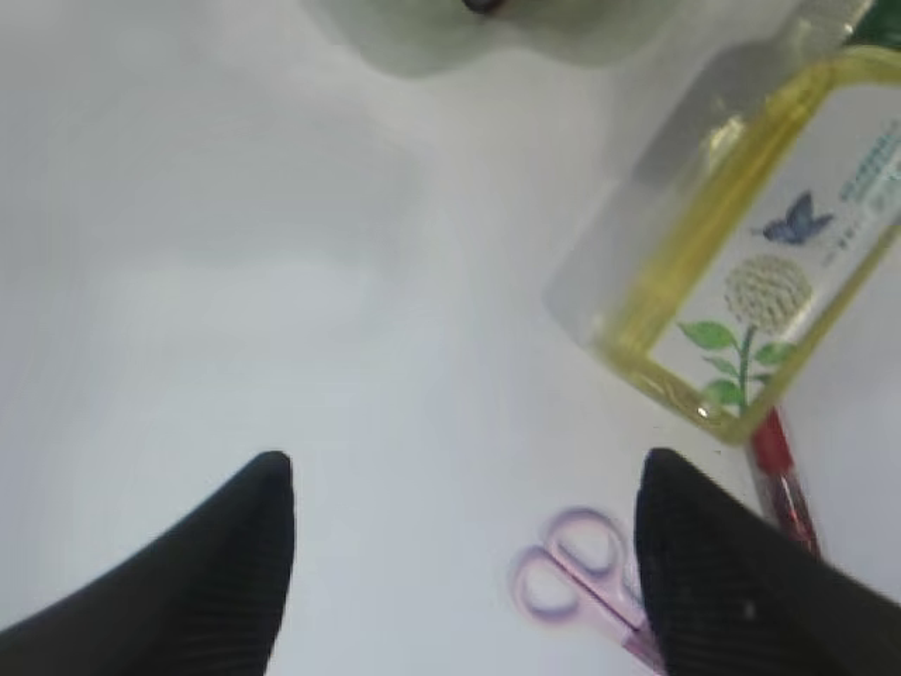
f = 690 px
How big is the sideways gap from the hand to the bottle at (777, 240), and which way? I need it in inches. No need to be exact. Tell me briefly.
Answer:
Something like 4 inches to the right.
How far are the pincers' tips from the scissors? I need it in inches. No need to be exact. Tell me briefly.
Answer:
Approximately 8 inches.
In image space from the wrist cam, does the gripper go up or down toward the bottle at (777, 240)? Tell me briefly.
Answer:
Up, toward the bottle at (777, 240).
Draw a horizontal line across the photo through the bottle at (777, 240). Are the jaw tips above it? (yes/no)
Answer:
No.
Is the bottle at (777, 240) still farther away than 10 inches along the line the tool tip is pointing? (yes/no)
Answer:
No.
